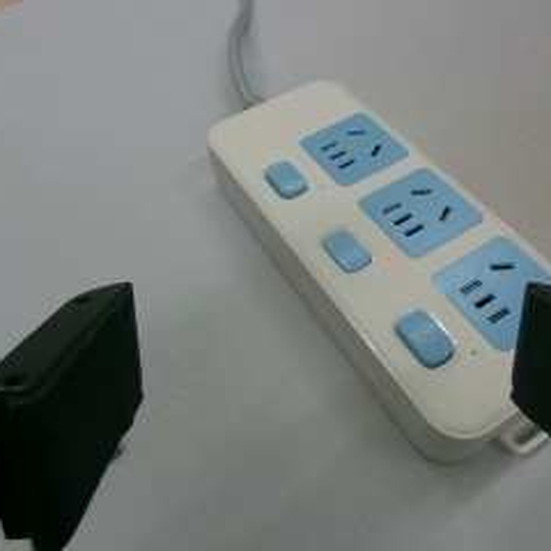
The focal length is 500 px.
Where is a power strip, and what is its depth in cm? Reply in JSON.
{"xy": [409, 269], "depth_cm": 17.3}
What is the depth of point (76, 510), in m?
0.073
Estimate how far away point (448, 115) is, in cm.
26.2
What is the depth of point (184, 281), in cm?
21.2
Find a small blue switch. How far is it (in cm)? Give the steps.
Pixel: (430, 343)
Opposite edges: (407, 317), (444, 361)
Apparent span = √((444 - 407)² + (361 - 317)²) = 57 px
Real span ≈ 1.8 cm
Depth = focal length · real span / apparent span = 500 · 1.8 / 57 = 15.8 cm
